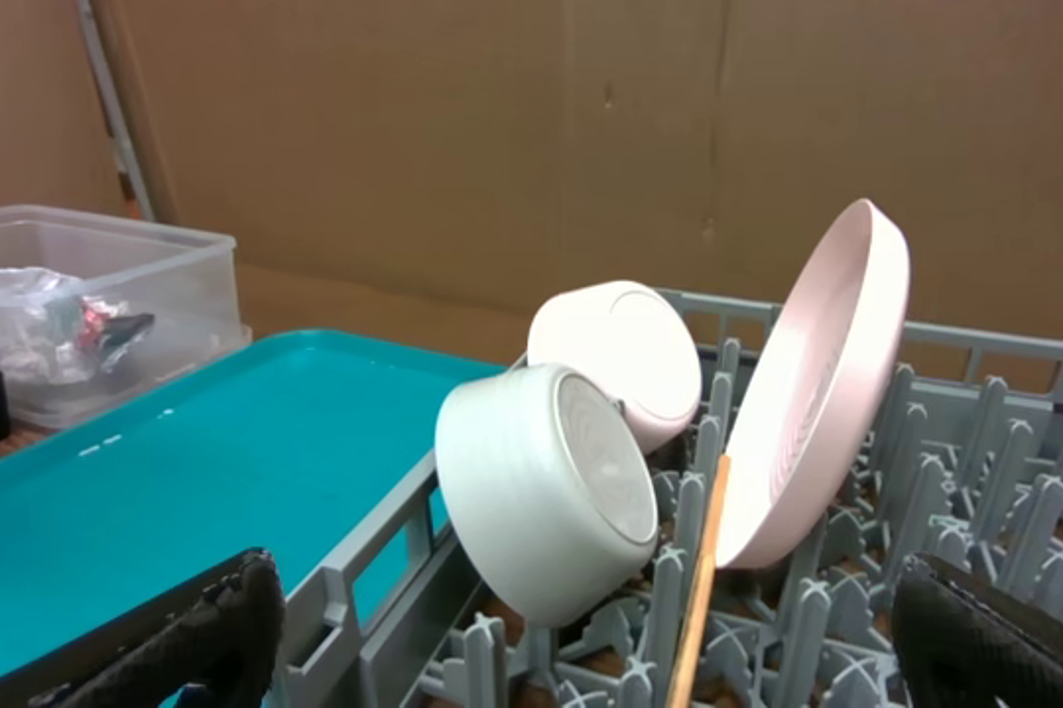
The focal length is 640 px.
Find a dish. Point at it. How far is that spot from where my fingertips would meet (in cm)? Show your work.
Where the fingertips would meet: pixel (583, 585), depth ~ 9.5 cm
Dish: pixel (802, 455), depth ~ 22.2 cm
Ahead = object depth - fingertip depth = 22.2 - 9.5 = 12.7 cm
Right of the fingertips ~ 7.6 cm
Down from the fingertips ~ 0.1 cm
Distance = sqrt(ahead**2 + right**2 + down**2) = sqrt(12.7**2 + 7.6**2 + 0.1**2) = 14.8 cm
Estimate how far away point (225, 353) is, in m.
0.587
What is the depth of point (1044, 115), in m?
0.469
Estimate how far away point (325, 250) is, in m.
0.814
